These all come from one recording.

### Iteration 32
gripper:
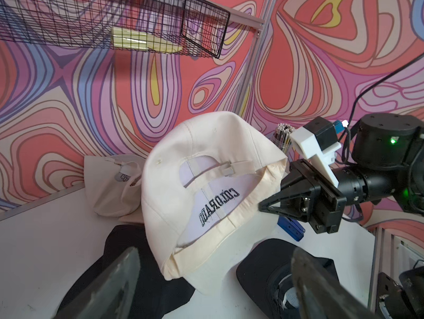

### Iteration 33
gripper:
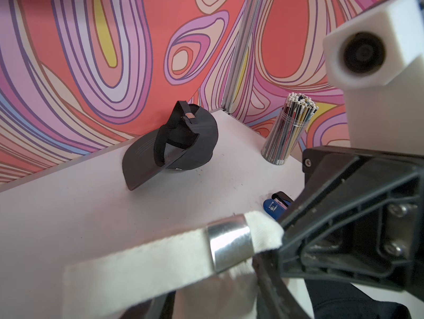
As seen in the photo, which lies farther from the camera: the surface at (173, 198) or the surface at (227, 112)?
The surface at (227, 112) lies farther out.

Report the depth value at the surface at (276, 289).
About 6.4 cm from the camera.

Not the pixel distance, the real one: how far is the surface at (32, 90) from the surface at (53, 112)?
4.7 cm

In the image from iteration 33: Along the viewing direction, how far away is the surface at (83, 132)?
Estimated at 43.0 cm.

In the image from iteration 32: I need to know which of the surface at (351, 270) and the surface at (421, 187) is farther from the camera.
The surface at (351, 270) is further away.

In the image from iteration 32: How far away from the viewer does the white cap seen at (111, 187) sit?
The white cap seen at (111, 187) sits about 50.0 cm away.

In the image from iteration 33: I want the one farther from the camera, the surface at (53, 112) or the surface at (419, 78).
My answer is the surface at (53, 112).

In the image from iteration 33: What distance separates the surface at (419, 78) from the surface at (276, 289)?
I get 11.4 cm.

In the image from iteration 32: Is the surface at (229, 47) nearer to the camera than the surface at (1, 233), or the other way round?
the surface at (1, 233)

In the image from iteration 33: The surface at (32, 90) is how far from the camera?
The surface at (32, 90) sits about 32.6 cm away.

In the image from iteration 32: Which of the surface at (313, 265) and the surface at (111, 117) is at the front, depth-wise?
The surface at (313, 265) is closer to the camera.

